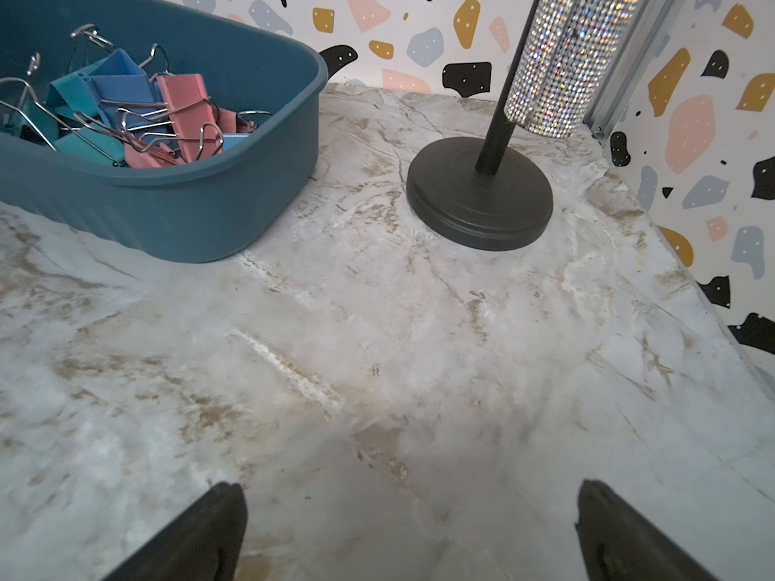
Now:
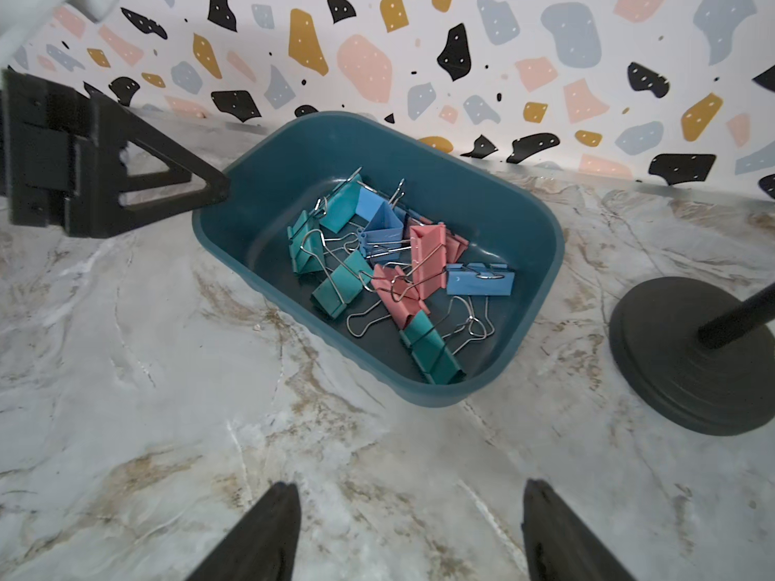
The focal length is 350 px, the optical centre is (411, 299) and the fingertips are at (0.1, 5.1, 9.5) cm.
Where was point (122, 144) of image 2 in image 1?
out of view
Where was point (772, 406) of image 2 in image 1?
[544, 214]
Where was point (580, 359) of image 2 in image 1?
[378, 210]
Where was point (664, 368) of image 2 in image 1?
[448, 196]
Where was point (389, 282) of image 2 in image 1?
[145, 149]
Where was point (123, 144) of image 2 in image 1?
out of view
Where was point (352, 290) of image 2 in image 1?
[87, 153]
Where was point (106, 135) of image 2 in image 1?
out of view
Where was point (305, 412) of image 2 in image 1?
[7, 299]
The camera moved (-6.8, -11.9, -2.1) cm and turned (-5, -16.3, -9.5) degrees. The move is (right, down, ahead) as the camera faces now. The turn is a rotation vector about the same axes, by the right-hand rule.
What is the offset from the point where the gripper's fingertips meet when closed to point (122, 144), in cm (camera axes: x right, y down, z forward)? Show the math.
Same point in image 1: out of view, so can't triangulate
Estimated depth ~ 18.6 cm
Right of the camera ~ -15.4 cm
Down from the camera ~ -7.7 cm
From the fingertips = (right, down, depth) - fingertips = (-15.4, -7.7, 18.6) - (0.1, 5.1, 9.5) = (-15.5, -12.8, 9.1) cm
Between the fingers? no
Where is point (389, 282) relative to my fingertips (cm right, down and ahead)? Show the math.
Same point in image 1: (145, 149)
Lens distortion: small
Without the rotation = (145, 149) rotated by (5, 16.3, 9.5) degrees = (295, 106)
Disparity in y = 106 - 282 = -176 px
Pixels from centre = 106 - 299 = -193 px
Depth = (focal length * move down - pixels from centre * move ahead) / disparity = (350 * (-11.9) - (-193) * (-2.1)) / (-176) = (-4165 - 405.3) / (-176) = -4570.3 / (-176) = 26.0 cm
Right of the camera ~ -1.6 cm
Down from the camera ~ -1.1 cm
From the fingertips = (right, down, depth) - fingertips = (-1.6, -1.1, 26.0) - (0.1, 5.1, 9.5) = (-1.7, -6.2, 16.5) cm
Between the fingers? no
